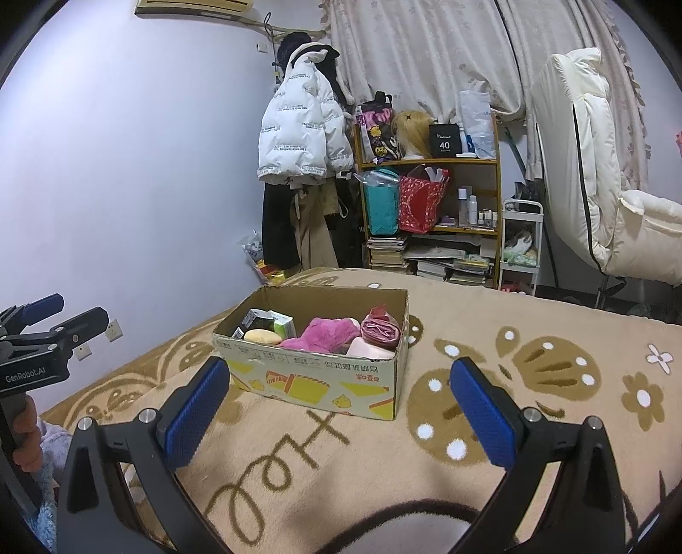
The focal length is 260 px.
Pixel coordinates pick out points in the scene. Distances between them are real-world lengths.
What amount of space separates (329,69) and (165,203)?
3.673ft

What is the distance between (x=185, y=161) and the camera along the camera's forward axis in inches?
42.11

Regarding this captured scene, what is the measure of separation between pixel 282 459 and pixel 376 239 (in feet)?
3.844

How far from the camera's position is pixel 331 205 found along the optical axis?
52.99 inches

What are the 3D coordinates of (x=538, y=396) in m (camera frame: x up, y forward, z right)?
(-0.156, 0.261, 0.272)

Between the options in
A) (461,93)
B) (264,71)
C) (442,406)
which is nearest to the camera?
(442,406)

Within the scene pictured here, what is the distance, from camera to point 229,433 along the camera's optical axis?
285 millimetres

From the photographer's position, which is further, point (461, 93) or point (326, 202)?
point (326, 202)

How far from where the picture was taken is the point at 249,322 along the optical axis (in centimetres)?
34.3

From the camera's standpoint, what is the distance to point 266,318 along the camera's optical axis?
360mm

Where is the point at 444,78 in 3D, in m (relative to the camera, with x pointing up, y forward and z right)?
(1.019, 0.940, 0.519)

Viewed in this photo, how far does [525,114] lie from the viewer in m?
0.825

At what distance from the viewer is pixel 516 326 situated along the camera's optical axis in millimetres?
412

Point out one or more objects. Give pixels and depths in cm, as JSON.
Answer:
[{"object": "pink plush toy", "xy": [324, 335], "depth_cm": 31.9}, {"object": "green-white carton", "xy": [284, 325], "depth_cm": 37.4}, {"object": "rolled pink cloth", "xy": [380, 330], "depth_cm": 28.8}]

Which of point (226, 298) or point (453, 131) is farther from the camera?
point (226, 298)

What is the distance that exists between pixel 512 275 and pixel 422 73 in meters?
1.146

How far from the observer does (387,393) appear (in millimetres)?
269

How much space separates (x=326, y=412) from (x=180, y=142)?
1.380 m
